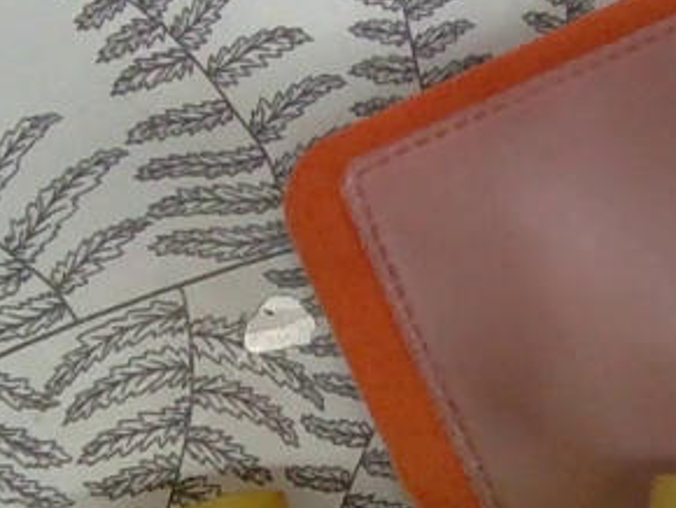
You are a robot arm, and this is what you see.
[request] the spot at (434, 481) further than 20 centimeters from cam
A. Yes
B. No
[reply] B
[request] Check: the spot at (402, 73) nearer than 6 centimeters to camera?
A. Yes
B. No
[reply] B
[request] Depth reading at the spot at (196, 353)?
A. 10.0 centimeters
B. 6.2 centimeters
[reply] A
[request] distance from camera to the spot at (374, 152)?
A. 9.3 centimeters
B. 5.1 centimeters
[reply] A
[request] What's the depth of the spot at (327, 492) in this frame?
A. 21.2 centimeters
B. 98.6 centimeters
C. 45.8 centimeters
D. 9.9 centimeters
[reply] D
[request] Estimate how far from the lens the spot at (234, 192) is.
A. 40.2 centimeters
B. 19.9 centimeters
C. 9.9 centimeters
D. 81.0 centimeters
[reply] C
